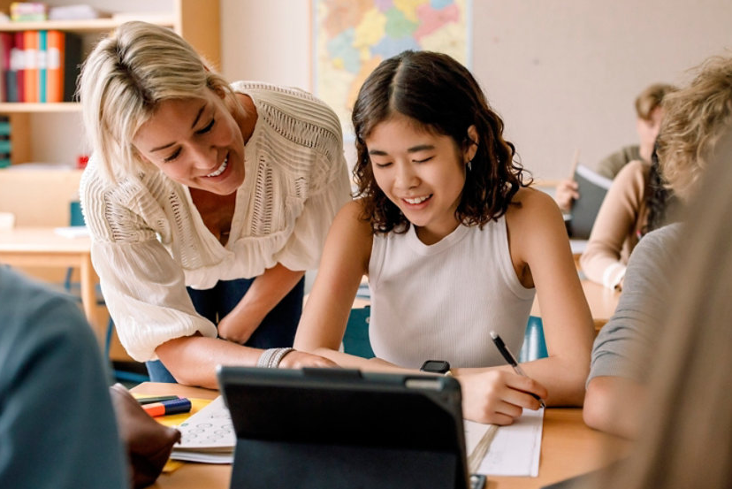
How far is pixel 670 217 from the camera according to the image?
212cm

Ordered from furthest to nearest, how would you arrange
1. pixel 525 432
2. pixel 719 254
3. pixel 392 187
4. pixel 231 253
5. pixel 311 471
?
pixel 231 253 > pixel 392 187 > pixel 525 432 > pixel 311 471 > pixel 719 254

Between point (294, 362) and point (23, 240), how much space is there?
8.18ft

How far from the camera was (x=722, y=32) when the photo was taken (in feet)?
13.5

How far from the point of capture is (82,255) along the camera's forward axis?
3454 millimetres

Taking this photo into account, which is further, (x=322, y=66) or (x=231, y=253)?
(x=322, y=66)

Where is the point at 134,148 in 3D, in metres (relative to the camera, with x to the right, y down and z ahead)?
(-0.41, -0.17, 1.66)

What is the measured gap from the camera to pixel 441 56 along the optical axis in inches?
64.3

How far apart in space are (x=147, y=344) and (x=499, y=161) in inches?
28.1

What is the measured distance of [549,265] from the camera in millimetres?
1583

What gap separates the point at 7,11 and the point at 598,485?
15.8 ft

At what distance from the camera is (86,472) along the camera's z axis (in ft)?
2.07

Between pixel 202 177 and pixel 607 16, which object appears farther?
pixel 607 16

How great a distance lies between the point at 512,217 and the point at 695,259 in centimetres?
131

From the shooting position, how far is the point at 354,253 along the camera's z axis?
5.65ft

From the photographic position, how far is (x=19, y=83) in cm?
449

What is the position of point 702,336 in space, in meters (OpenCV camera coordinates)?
(0.14, 0.04, 0.37)

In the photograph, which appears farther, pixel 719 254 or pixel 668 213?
pixel 668 213

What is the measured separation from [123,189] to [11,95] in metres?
3.15

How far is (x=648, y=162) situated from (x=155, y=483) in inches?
85.6

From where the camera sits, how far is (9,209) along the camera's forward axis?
4.54m

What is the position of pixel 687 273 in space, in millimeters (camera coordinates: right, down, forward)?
(134, 12, 380)

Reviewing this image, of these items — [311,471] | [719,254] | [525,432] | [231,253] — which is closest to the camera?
[719,254]
